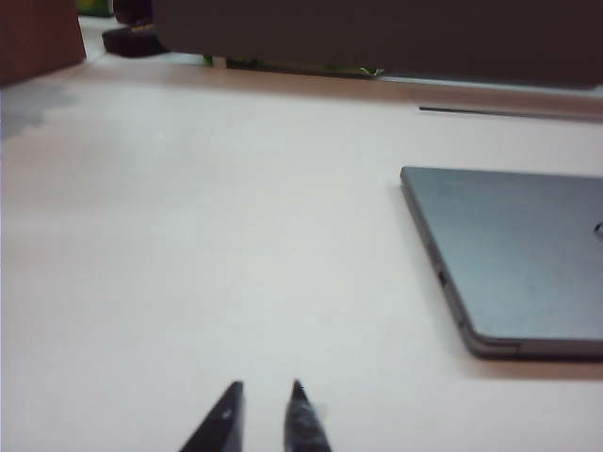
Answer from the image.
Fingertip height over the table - 12.7 cm
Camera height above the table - 21.3 cm
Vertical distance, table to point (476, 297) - 2.0 cm
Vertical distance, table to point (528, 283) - 2.0 cm
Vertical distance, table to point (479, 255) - 1.9 cm
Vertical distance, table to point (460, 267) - 1.9 cm
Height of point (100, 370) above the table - 0.0 cm
